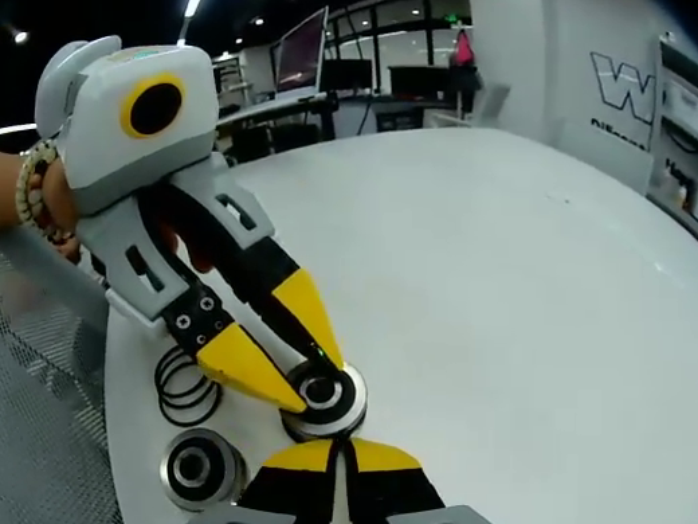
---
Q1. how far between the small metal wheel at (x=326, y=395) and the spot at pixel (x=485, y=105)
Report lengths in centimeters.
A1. 216.5 cm

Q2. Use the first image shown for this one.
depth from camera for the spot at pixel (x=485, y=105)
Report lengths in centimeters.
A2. 163.3 cm

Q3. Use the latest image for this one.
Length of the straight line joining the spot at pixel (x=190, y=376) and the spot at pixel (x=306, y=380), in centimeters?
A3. 8.4 cm

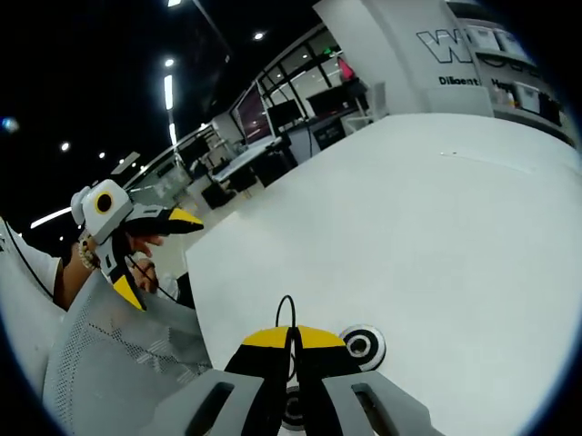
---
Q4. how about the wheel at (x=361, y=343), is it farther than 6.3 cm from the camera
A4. Yes

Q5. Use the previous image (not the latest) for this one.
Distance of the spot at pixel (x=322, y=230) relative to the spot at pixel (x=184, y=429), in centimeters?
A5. 20.8 cm

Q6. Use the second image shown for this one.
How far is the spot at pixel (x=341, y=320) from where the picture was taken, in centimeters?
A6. 17.0 cm

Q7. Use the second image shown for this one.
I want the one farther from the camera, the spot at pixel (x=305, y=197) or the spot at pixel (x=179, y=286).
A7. The spot at pixel (x=179, y=286)

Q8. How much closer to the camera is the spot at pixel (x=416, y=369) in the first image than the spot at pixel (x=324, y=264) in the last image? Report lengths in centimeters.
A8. 9.3 cm

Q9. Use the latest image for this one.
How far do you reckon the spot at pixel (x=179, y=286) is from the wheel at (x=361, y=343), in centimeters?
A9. 88.0 cm

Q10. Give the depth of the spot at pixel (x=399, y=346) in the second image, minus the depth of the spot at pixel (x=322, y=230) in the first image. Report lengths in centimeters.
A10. -15.1 cm

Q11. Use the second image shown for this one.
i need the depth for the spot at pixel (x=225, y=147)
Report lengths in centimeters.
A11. 377.2 cm

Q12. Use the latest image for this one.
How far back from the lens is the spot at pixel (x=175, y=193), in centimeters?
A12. 432.2 cm

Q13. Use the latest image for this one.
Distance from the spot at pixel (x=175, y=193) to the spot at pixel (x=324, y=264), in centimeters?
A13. 523.9 cm

